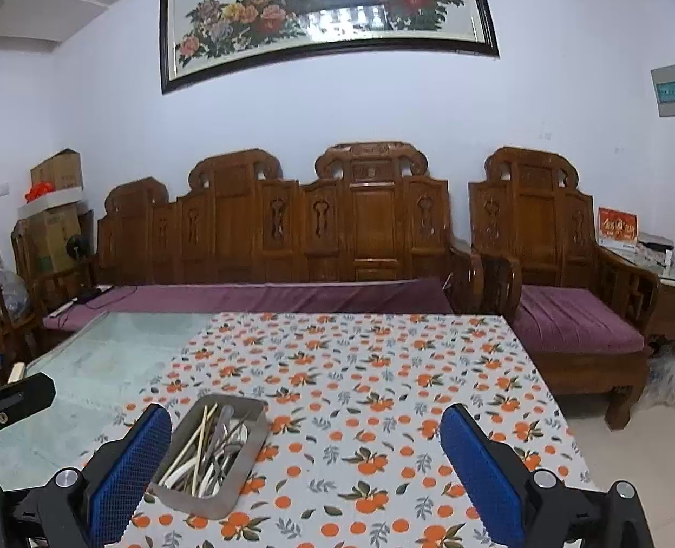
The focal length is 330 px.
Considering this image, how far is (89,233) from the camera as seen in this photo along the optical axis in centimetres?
189.9

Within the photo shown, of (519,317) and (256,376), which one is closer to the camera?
(256,376)

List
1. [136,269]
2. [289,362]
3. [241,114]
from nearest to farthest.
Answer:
[289,362] → [241,114] → [136,269]

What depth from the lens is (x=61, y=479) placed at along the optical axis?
5.0 cm

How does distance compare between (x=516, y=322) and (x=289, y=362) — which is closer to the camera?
(x=289, y=362)

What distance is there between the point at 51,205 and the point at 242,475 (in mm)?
2110

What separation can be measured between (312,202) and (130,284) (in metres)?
1.23

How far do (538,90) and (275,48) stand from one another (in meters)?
1.33

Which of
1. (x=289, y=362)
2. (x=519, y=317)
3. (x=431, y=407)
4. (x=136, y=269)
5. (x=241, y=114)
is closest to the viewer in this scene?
(x=431, y=407)

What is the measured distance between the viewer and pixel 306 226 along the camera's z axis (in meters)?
1.58

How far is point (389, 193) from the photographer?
1.51 m

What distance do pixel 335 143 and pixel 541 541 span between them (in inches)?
64.94

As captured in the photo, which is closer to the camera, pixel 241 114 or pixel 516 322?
pixel 516 322

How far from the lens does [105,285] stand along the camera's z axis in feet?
5.87

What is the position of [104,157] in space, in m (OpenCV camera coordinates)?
(-1.516, -0.842, 1.736)

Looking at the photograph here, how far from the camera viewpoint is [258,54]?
4.734ft

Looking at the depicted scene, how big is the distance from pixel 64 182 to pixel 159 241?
3.086 feet

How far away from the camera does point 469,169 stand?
4.798 feet

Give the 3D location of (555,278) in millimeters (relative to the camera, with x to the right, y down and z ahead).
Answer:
(1069, -14, 1381)

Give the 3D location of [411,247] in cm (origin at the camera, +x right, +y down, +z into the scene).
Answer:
(33.7, -12.5, 150.4)

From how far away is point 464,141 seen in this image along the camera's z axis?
1432 millimetres

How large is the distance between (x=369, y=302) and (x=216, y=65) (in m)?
1.49

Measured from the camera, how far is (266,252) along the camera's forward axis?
1.62m
